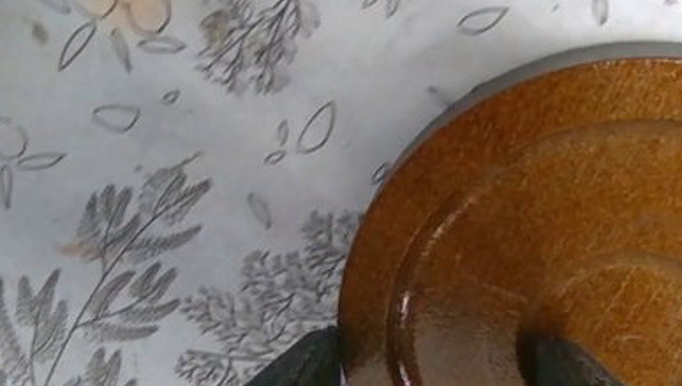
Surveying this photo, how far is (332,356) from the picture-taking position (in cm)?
13.1

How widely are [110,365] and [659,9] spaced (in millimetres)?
136

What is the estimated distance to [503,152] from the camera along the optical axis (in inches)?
5.03

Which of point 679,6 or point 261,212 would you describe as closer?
point 679,6

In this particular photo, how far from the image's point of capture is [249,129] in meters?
0.15

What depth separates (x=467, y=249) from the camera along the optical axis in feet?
0.44

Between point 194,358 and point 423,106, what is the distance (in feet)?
0.25

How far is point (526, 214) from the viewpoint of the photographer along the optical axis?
130 millimetres

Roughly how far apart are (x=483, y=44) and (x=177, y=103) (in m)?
0.06

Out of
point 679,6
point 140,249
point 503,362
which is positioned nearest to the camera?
point 679,6

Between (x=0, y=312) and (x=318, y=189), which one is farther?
(x=0, y=312)

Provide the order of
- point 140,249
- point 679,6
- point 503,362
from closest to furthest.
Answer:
point 679,6 → point 503,362 → point 140,249

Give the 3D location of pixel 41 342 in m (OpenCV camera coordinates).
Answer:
(-0.066, 0.034, 0.178)

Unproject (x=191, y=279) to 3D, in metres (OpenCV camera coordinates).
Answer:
(-0.030, 0.018, 0.162)

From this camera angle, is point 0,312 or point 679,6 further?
point 0,312

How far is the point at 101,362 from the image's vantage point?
0.577ft

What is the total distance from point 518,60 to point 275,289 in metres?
0.07

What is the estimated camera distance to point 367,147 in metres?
0.14

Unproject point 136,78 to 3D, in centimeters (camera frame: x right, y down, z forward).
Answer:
(-3.7, -2.1, 14.9)

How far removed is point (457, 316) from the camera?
0.14m

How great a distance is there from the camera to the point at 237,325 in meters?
0.16

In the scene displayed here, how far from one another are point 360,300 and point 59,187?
0.07 metres

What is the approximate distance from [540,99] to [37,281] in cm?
11.3
